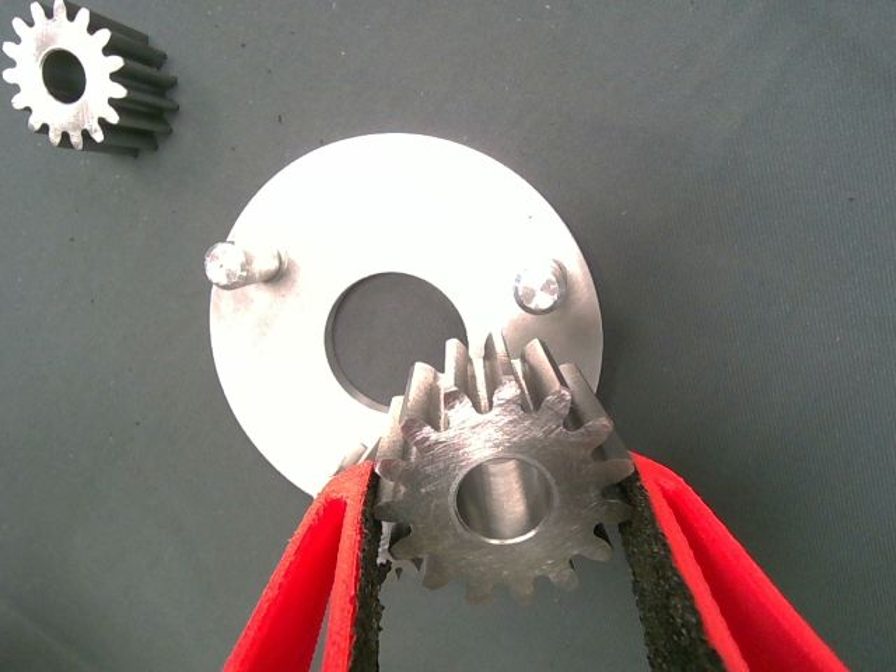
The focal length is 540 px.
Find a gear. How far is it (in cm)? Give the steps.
Pixel: (499, 458)
Opposite edges: (378, 467), (630, 473)
Size in pixels = sqrt((630 - 378)^2 + (473 - 467)^2) = 252 px
True size: about 3.9 cm
Depth = focal length * true size / size in pixels = 540 * 3.9 / 252 = 8.4 cm
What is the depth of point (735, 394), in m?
0.178
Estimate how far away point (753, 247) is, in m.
0.166
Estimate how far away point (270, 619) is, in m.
0.066
